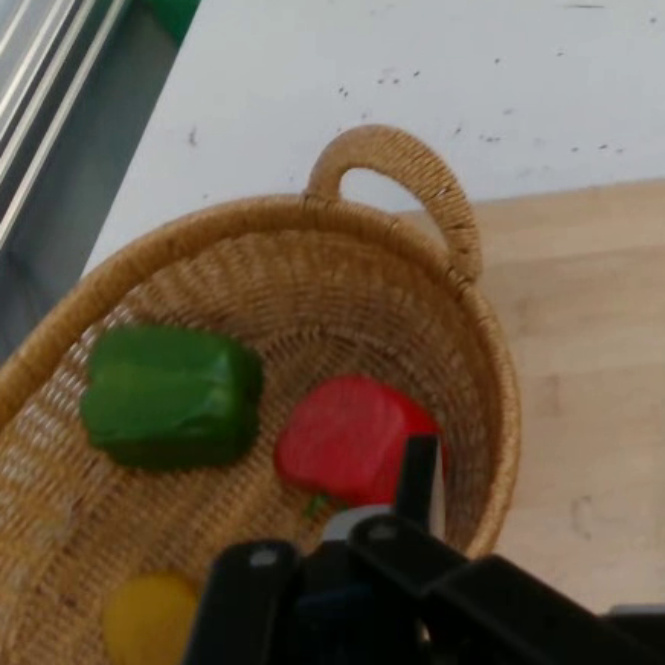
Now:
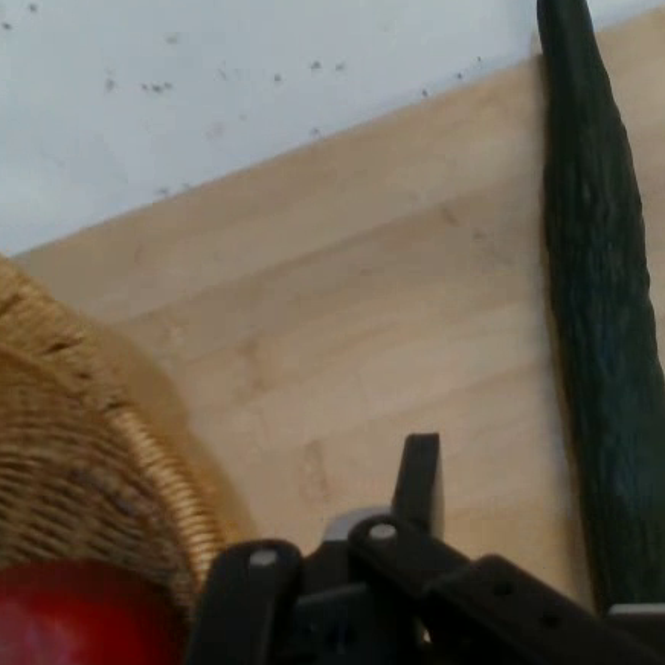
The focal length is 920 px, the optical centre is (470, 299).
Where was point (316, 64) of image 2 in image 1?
[604, 146]
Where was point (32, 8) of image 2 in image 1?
[416, 74]
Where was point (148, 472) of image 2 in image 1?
[484, 322]
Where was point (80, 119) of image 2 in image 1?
[432, 147]
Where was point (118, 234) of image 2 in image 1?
hidden
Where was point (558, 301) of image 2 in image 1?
out of view
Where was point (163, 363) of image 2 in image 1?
hidden
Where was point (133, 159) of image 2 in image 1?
[462, 178]
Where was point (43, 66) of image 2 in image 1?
[415, 110]
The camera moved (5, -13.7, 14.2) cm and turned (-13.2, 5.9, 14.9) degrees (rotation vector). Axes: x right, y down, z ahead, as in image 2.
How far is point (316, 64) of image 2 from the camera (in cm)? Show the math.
In image 1: (604, 146)
Lens distortion: small
With the camera's turn undone = (604, 146) rotated by (13.2, -5.9, -14.9) degrees = (440, -100)
Disparity in y = -100 − 64 = -164 px
Pixels from centre = -100 − 299 = -399 px
Depth = (focal length × move down − pixels from centre × move ahead) / disparity = (920 × (-13.7) − (-399) × 14.2) / (-164) = (-12604 − (-5665.8)) / (-164) = -6938.2 / (-164) = 42.3 cm
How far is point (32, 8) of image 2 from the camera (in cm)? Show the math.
In image 1: (416, 74)
Lens distortion: small
With the camera's turn undone = (416, 74) rotated by (13.2, -5.9, -14.9) degrees = (220, -134)
Disparity in x = 220 − 32 = 188 px
Pixels from centre = 220 − 470 = -250 px
Depth = (focal length × move right − pixels from centre × move ahead) / disparity = (920 × 5 − (-250) × 14.2) / 188 = (4600 − (-3550)) / 188 = 8150 / 188 = 43.4 cm
